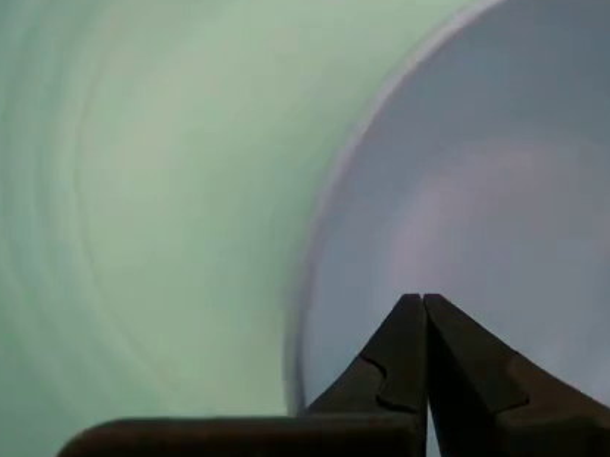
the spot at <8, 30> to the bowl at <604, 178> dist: 18.6 cm
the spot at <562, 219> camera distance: 15.6 cm
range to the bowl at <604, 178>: 14.9 cm
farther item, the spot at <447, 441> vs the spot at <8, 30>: the spot at <8, 30>
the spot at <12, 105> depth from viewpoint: 14.5 cm
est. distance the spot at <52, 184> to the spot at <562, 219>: 16.3 cm
